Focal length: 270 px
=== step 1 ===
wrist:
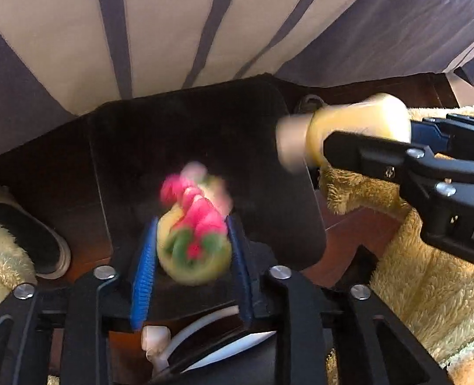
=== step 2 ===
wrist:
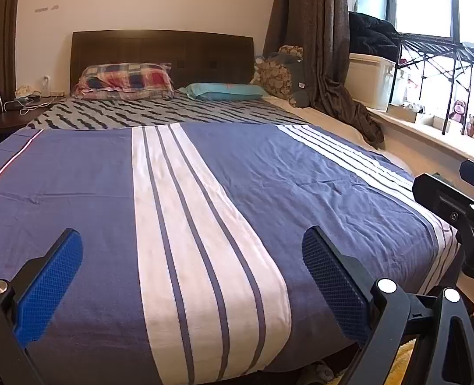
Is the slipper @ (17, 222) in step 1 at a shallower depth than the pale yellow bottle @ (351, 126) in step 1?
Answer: no
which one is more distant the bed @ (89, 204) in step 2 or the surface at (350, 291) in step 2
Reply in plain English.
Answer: Of the pair the bed @ (89, 204) in step 2 and the surface at (350, 291) in step 2, the one farther out is the bed @ (89, 204) in step 2.
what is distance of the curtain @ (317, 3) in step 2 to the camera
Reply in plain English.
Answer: The camera's distance to the curtain @ (317, 3) in step 2 comes out to 56.0 inches.
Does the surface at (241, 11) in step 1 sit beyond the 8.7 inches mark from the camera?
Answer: no
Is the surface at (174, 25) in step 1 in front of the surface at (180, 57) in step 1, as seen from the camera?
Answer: yes
